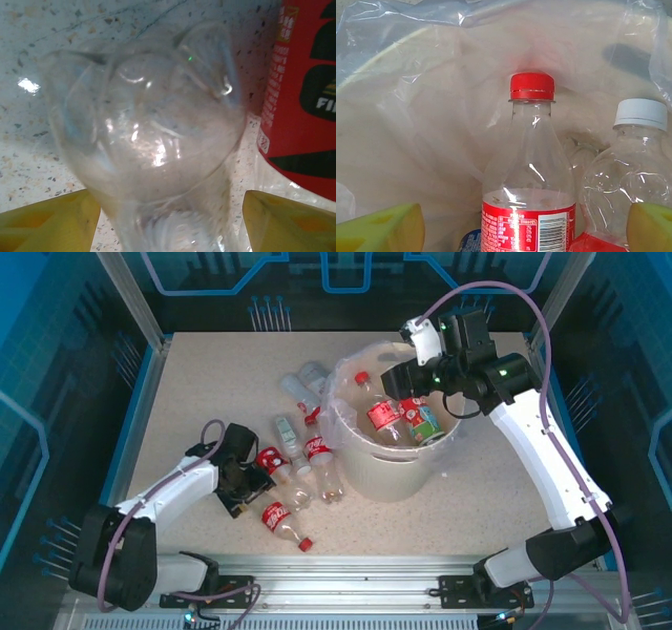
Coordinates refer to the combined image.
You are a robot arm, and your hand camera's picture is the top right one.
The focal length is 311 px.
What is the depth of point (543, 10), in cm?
15.6
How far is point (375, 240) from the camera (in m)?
0.07
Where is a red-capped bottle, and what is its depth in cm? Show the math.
Location: (529, 173)
Opposite edges: (483, 179), (573, 183)
Size in pixels = sqrt((573 - 483)**2 + (183 - 179)**2) = 90 px
Real size ~ 5.8 cm
Depth = focal length * real size / size in pixels = 311 * 5.8 / 90 = 20.0 cm
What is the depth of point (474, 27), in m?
0.17
